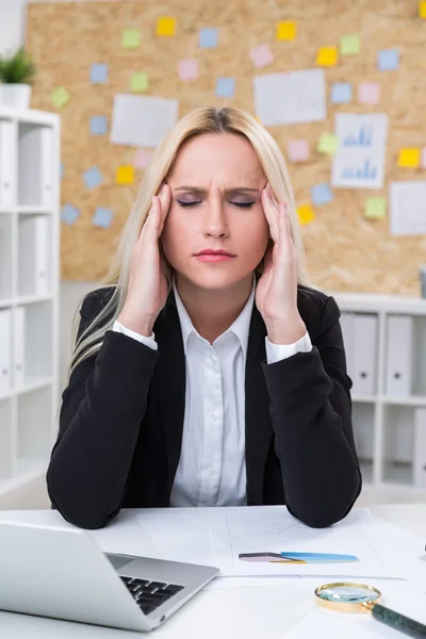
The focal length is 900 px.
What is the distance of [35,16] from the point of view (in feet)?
13.9

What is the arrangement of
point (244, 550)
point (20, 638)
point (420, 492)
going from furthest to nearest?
1. point (420, 492)
2. point (244, 550)
3. point (20, 638)

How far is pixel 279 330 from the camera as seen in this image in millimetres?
1504

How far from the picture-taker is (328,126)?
3.93 meters

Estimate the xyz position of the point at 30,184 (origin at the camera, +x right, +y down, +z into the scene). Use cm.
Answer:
(-78, -58, 387)

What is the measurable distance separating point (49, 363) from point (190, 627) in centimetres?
305

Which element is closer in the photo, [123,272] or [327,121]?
[123,272]

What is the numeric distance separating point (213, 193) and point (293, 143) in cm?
250

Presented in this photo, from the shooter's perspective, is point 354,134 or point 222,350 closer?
point 222,350

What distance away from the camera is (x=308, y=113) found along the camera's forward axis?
3943 mm

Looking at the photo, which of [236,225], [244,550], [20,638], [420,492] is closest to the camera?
[20,638]

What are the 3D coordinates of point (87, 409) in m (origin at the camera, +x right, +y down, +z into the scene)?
(-0.20, 0.14, 1.43)

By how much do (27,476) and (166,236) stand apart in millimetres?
2387

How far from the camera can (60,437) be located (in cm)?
152

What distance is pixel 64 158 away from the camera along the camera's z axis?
4254 millimetres

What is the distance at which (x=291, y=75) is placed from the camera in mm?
3951

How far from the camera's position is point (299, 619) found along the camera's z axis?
3.38 feet

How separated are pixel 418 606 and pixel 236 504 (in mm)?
622

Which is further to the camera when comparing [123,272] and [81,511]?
[123,272]

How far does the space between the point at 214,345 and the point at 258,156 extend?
0.36 meters

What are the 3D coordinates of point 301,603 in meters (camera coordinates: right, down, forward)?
(0.11, 0.34, 1.08)

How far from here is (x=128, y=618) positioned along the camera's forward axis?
97 cm

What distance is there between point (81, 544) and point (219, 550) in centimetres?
39
